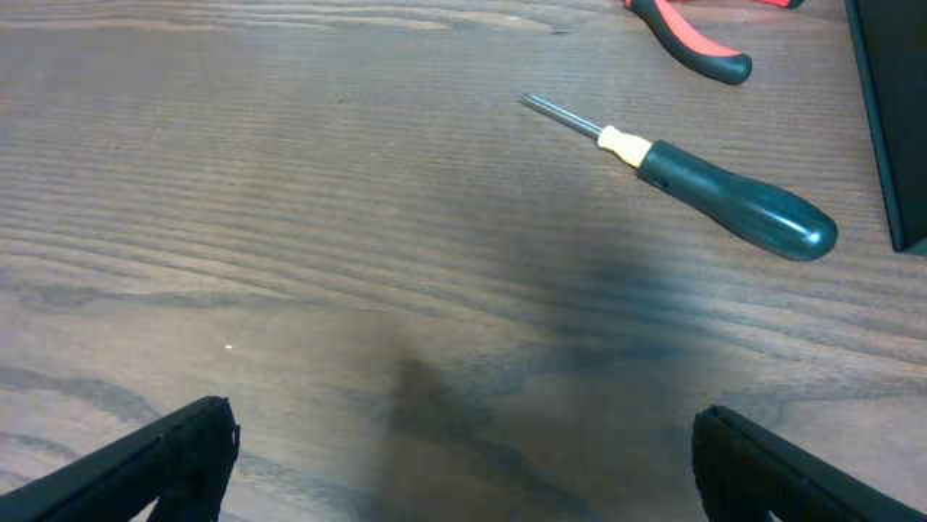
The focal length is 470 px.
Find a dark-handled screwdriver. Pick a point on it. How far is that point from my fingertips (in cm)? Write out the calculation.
Where the fingertips would meet: at (462, 429), depth: about 9.5 cm
Dark-handled screwdriver: at (758, 209), depth: about 18.0 cm
Forward = object depth - fingertip depth = 18.0 - 9.5 = 8.5 cm
Right of the fingertips: about 11.3 cm
Down from the fingertips: about -5.4 cm
Total distance = sqrt(forward^2 + right^2 + down^2) = sqrt(8.5^2 + 11.3^2 + (-5.4)^2) = 15.1 cm
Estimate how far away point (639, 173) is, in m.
0.21
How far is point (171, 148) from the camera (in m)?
0.26
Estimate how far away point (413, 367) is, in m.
0.19
